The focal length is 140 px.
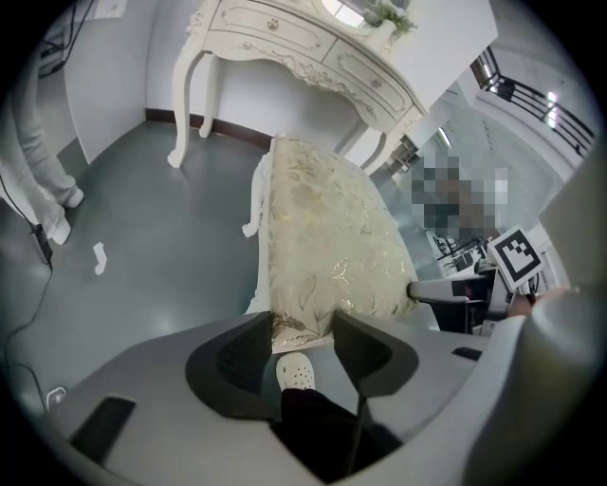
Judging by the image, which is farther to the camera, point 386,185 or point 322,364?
point 386,185

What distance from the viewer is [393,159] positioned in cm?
320.4

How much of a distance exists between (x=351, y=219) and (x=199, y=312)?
1.596ft

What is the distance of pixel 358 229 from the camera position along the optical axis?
0.454 ft

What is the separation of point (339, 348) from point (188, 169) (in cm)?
88.9

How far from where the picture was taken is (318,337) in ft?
0.304

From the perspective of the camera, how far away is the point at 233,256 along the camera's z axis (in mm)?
503

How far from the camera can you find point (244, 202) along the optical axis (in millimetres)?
640

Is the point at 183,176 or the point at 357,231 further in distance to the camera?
the point at 183,176

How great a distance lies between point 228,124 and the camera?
0.748m

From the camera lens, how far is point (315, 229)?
12.1cm

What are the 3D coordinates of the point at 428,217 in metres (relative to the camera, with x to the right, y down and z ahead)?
(2.559, -0.528, 2.373)

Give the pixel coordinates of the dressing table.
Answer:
(304, 48)

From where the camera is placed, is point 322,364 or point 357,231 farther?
point 322,364

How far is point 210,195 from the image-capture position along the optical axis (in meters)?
0.570

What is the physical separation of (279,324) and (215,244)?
20.06 inches

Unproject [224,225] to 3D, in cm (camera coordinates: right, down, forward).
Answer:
(-32.0, -7.4, 54.1)

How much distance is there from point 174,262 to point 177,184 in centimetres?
38.2
